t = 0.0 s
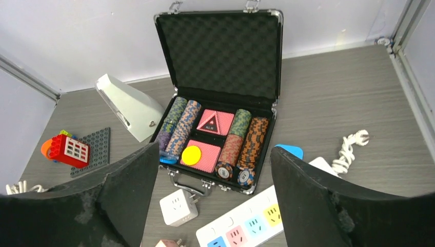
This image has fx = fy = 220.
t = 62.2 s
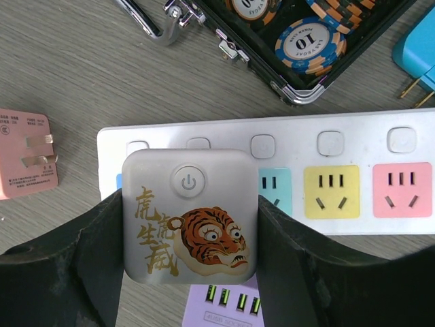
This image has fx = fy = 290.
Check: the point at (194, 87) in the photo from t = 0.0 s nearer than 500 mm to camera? No
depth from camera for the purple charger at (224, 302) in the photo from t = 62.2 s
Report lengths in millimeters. 202 mm, roughly.
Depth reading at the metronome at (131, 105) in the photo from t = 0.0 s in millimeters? Maybe 553 mm.
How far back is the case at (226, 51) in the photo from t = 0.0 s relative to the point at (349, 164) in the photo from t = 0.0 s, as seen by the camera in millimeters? It's 73 mm farther away.
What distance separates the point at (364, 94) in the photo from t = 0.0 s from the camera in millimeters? Looks like 516 mm.
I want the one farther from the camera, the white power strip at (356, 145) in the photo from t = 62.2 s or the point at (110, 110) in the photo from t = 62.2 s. Farther: the point at (110, 110) in the photo from t = 62.2 s
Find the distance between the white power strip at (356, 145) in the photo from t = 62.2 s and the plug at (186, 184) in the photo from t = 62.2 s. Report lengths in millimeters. Just about 123 mm.
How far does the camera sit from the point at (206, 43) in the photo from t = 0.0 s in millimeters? The point at (206, 43) in the photo from t = 0.0 s sits about 513 mm away.
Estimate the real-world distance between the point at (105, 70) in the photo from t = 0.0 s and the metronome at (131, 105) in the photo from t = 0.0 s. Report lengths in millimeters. About 313 mm apart.
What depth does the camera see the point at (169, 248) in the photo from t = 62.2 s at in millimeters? Depth: 118 mm.
